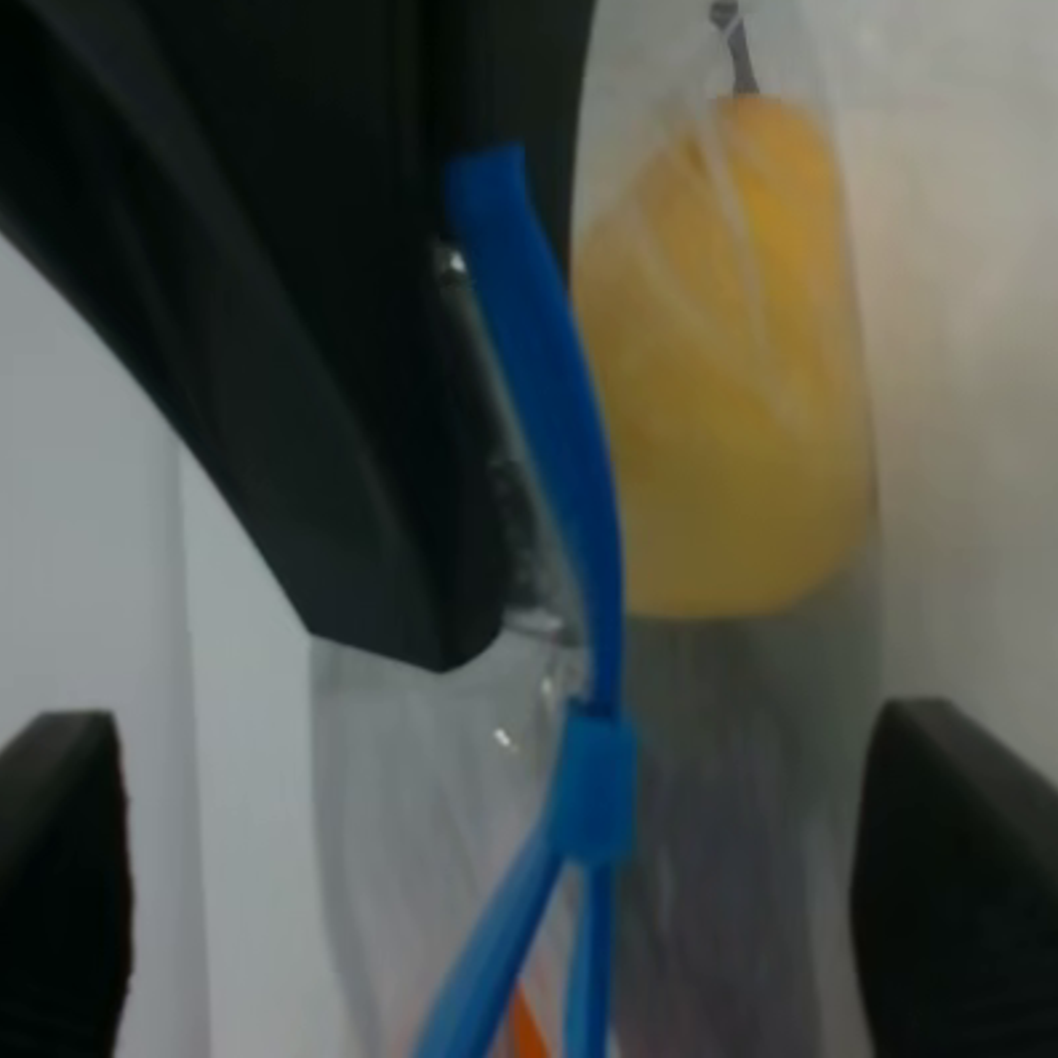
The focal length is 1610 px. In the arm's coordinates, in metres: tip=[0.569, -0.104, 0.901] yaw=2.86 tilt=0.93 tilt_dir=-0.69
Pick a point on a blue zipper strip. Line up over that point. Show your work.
Blue zipper strip: at (550, 446)
Spot straight below the gripper: (502, 820)
Gap right in the picture ≈ 0.005 m
Gap up in the picture ≈ 0.029 m
Picture right, in the arm's axes = (cos(yaw), sin(yaw)) = (cos(2.86), sin(2.86)) = (-0.961, 0.278)
Picture up, in the arm's axes = (-sin(yaw), cos(yaw)) = (-0.278, -0.961)
Move = gap right × picture right + gap up × picture up = 0.005 × (-0.961, 0.278) + 0.029 × (-0.278, -0.961) = (-0.013, -0.026) m
Goal = tip + move = (0.569, -0.104) + (-0.013, -0.026) = (0.556, -0.130) m
Distance to move = √((-0.013)² + (-0.026)²) = 0.029 m
Already lined up (within 0.02 m)? 0.029 ≥ 0.02, so no
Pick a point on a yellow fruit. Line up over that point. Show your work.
Yellow fruit: at (734, 390)
Spot straight below the gripper: (502, 820)
Gap right in the picture ≈ -0.065 m (measured parallel to the ground, though from here the point appears right of the landing spot)
Gap up in the picture ≈ 0.026 m
Picture right, in the arm's axes = (cos(yaw), sin(yaw)) = (cos(2.86), sin(2.86)) = (-0.961, 0.278)
Picture up, in the arm's axes = (-sin(yaw), cos(yaw)) = (-0.278, -0.961)
Move = gap right × picture right + gap up × picture up = -0.065 × (-0.961, 0.278) + 0.026 × (-0.278, -0.961) = (0.055, -0.043) m
Goal = tip + move = (0.569, -0.104) + (0.055, -0.043) = (0.624, -0.147) m
Distance to move = √(0.055² + (-0.043)²) = 0.070 m
Already lined up (within 0.02 m)? 0.070 ≥ 0.02, so no
